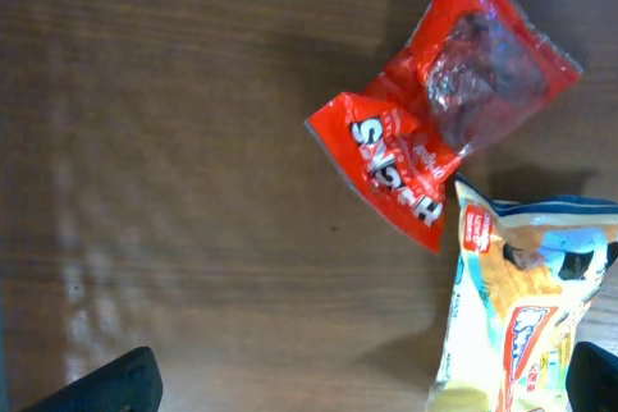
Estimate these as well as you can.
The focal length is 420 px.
1. If the picture stays fixed, which way must the frame move to put the red snack packet at pixel (477, 72) in the centre, right or left? Return JSON.
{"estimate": "right"}
2. Pulling the red snack packet at pixel (477, 72) toward the side edge of the photo it's farthest from: left or right? Return JSON.
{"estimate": "left"}
